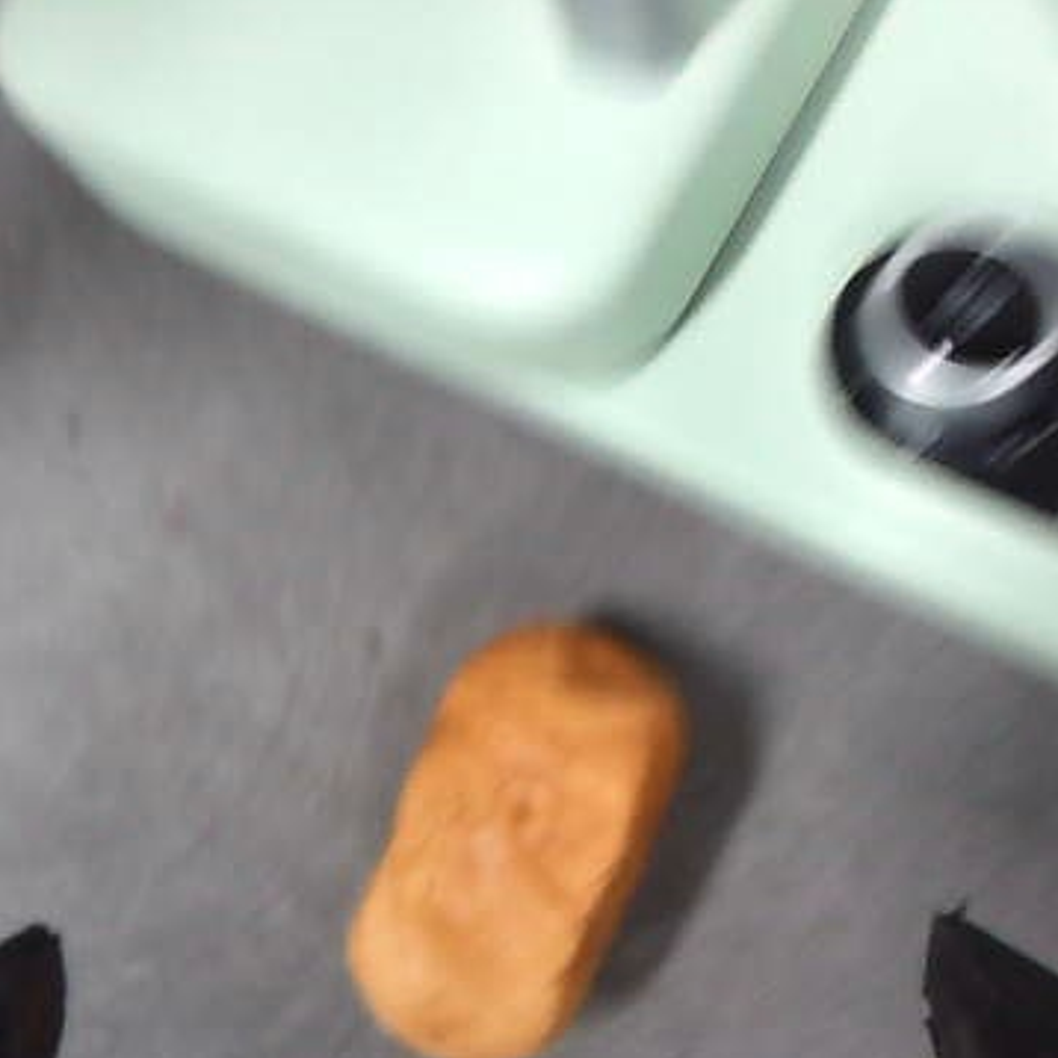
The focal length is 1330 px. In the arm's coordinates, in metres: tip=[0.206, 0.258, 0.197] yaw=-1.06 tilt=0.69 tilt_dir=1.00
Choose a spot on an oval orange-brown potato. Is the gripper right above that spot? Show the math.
Oval orange-brown potato: pixel (521, 843)
Where the gripper would land: (793, 964)
Error right in the image ≈ -0.042 m
Error up in the image ≈ 0.023 m
Image right, in the arm's axes = (cos(yaw), sin(yaw)) = (cos(-1.06), sin(-1.06)) = (0.489, -0.872)
Image up, in the arm's axes = (-sin(yaw), cos(yaw)) = (0.872, 0.489)
Move = error right × image right + error up × image up = -0.042 × (0.489, -0.872) + 0.023 × (0.872, 0.489) = (0.000, 0.048) m
Goal = tip + move = (0.206, 0.258) + (0.000, 0.048) = (0.206, 0.306) m
Distance to move = √(0.000² + 0.048²) = 0.048 m
Lined up (within 0.02 m)? 0.048 ≥ 0.02, so no
